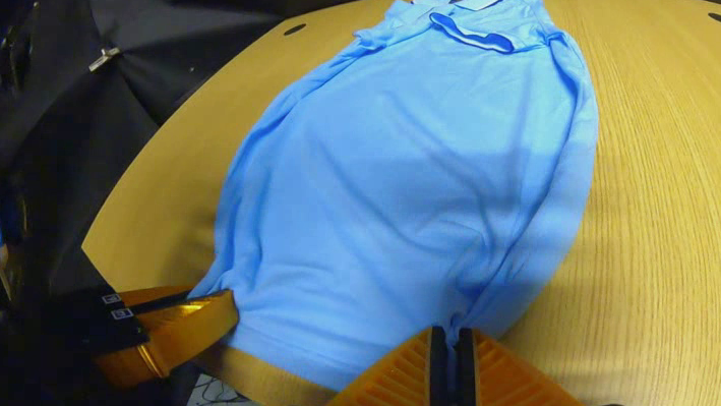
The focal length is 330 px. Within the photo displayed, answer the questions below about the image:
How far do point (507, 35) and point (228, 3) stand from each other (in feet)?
2.53

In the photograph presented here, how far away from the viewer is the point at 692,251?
105mm

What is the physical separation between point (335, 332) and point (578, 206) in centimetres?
16.1

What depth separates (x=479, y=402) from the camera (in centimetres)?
7.8

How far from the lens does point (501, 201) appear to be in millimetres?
179

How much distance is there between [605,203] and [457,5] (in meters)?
0.44

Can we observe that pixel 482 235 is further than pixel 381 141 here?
No

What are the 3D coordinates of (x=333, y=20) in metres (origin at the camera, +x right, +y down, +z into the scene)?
(-0.082, -0.414, 0.574)

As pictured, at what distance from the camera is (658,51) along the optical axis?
0.668ft

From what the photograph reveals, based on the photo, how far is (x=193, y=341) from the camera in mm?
162

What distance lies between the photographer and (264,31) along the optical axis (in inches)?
29.94

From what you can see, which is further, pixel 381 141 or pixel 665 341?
pixel 381 141

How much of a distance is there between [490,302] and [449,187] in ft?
0.29

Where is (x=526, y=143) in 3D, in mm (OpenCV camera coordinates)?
(111, -46, 197)

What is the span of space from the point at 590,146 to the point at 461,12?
0.36 meters

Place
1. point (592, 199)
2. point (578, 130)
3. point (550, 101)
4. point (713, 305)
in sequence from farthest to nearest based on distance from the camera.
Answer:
point (550, 101)
point (578, 130)
point (592, 199)
point (713, 305)

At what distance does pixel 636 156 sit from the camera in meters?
0.16

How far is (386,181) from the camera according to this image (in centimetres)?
22.4

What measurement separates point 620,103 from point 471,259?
19.3 centimetres

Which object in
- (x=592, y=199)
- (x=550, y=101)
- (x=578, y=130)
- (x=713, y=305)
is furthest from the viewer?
(x=550, y=101)

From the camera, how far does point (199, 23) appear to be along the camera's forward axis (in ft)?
2.28

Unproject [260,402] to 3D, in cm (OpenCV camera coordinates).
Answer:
(-7.3, 13.8, 16.2)

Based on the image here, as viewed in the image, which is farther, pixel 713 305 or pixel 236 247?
pixel 236 247
